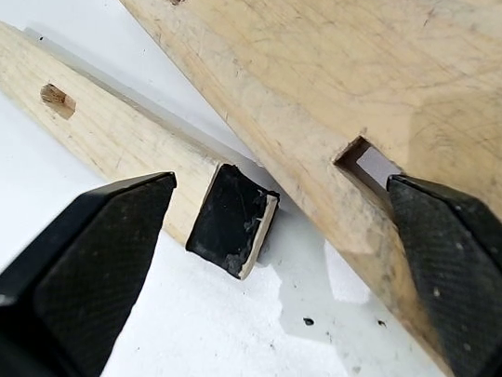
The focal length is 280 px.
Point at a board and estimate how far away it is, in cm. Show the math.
Pixel: (117, 139)
Edges: (100, 174), (146, 110)
Apparent size = sqrt((146 - 100)^2 + (174 - 110)^2) = 79 px
True size ≈ 3.8 cm
Depth = focal length * true size / apparent size = 280 * 3.8 / 79 = 13.5 cm
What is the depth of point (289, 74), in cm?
10.8
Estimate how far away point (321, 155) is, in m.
0.098
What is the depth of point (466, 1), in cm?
10.2
